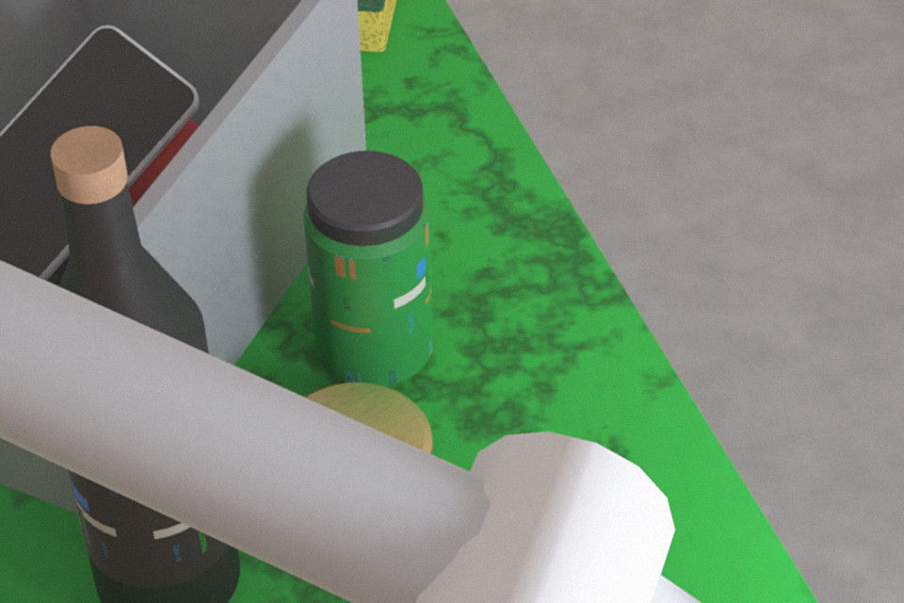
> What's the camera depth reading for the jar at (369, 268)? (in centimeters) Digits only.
110.4
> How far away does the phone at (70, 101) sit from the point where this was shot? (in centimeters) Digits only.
111.4
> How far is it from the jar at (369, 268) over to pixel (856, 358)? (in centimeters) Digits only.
139.3
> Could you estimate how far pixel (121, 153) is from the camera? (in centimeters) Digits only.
87.5
